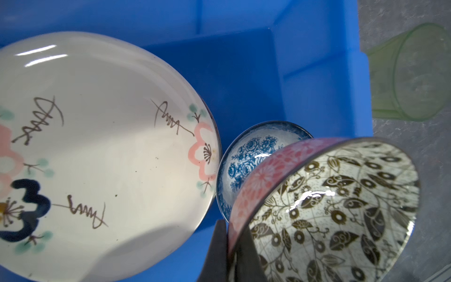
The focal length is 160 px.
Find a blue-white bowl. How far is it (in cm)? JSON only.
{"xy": [270, 135], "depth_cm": 14.9}
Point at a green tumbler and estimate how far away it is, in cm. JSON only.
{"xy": [411, 62], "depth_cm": 14.5}
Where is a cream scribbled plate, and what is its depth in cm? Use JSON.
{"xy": [110, 146], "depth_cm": 14.8}
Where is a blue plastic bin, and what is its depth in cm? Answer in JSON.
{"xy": [271, 60], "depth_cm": 20.4}
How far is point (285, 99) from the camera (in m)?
0.21
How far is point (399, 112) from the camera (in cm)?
15.2
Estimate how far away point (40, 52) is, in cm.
11.7
